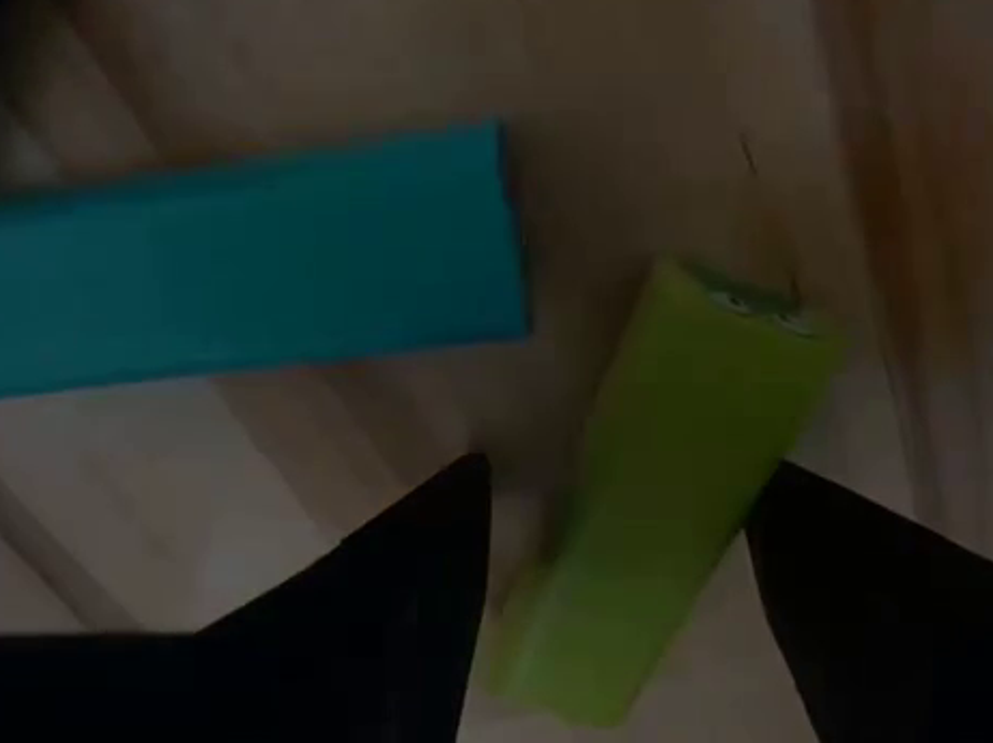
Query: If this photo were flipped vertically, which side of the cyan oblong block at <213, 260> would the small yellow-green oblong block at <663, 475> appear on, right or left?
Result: right
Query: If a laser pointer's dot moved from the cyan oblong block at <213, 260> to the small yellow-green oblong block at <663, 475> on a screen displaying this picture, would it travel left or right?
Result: right
